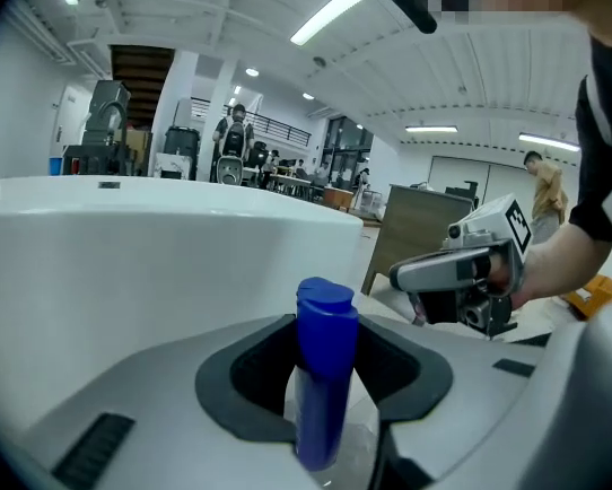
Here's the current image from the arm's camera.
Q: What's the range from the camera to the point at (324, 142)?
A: ~231.6 inches
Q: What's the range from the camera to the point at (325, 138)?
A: ~229.8 inches
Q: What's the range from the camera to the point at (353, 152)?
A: ~208.2 inches
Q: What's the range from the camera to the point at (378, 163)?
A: ~199.4 inches
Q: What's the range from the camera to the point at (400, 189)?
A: ~34.8 inches
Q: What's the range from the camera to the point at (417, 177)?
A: ~168.4 inches
